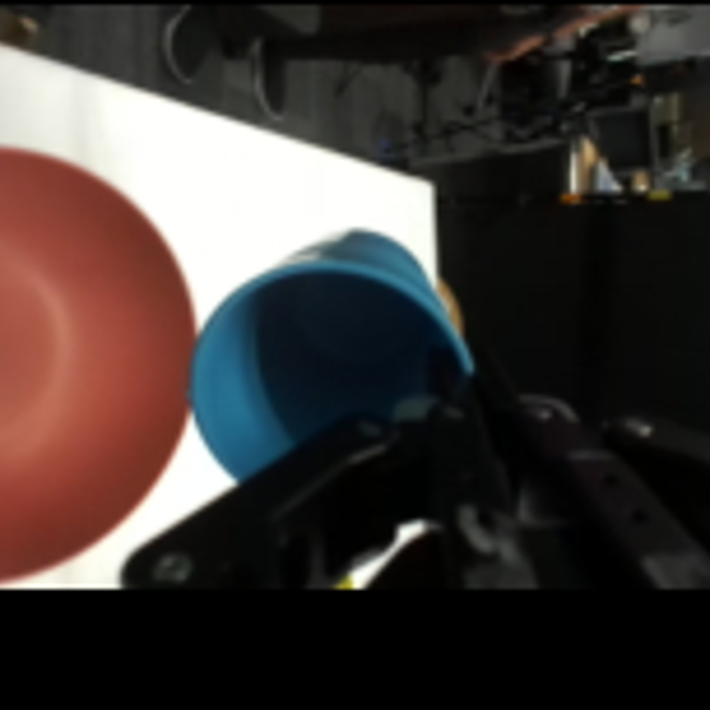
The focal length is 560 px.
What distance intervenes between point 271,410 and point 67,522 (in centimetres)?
13.9

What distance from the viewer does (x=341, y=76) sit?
5.706ft

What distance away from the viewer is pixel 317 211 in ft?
1.56

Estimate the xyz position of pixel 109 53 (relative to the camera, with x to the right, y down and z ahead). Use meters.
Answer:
(-0.506, -0.622, 1.115)

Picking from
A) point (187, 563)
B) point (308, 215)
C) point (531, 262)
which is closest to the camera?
point (187, 563)

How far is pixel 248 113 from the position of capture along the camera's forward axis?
4.736ft

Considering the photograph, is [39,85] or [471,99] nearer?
[39,85]

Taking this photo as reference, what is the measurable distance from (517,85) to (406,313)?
266.6 cm

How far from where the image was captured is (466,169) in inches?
71.14

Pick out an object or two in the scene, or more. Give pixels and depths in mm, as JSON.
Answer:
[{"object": "blue cup", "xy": [313, 373], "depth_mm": 209}, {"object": "pink bowl", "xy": [2, 359], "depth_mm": 272}]

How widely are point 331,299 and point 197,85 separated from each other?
4.290 ft

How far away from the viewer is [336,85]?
5.662 ft

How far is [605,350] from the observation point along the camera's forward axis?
2.749 feet

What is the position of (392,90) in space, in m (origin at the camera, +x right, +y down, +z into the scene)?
(0.138, -0.988, 2.009)

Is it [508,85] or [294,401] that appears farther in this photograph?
[508,85]

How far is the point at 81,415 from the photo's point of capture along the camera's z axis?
0.979 feet

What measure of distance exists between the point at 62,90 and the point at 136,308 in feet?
0.40

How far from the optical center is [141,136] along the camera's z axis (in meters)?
0.33
